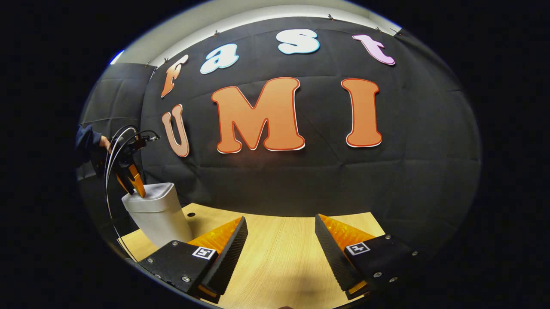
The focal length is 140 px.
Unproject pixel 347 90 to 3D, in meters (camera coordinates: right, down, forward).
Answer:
(0.273, -0.293, 0.412)

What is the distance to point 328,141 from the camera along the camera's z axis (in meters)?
0.480

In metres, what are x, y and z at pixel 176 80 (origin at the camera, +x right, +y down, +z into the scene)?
(-0.589, -0.526, 0.535)

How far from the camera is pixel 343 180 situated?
517mm

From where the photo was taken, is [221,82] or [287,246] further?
[221,82]

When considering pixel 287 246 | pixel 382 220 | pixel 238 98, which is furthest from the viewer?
pixel 382 220

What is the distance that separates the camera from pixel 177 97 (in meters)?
0.553

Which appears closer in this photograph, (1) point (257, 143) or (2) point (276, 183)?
(1) point (257, 143)

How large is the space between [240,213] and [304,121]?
2.020ft

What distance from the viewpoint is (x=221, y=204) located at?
700 millimetres

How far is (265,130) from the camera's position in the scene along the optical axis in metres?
0.500

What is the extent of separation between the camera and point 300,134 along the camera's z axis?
0.490 meters

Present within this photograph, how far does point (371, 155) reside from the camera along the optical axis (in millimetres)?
461

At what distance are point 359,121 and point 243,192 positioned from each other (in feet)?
2.007

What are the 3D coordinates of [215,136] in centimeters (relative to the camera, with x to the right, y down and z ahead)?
(-26.0, -10.7, 55.1)

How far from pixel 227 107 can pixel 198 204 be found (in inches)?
27.69

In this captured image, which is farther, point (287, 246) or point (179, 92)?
point (179, 92)

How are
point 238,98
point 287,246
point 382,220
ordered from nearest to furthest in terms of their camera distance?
1. point 287,246
2. point 238,98
3. point 382,220

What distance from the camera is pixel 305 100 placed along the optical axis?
45.3cm

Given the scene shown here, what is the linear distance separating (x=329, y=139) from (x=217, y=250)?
19.51 inches

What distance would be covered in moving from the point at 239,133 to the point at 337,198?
0.521m

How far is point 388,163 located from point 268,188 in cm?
55.4

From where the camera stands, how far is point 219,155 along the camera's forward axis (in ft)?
1.892
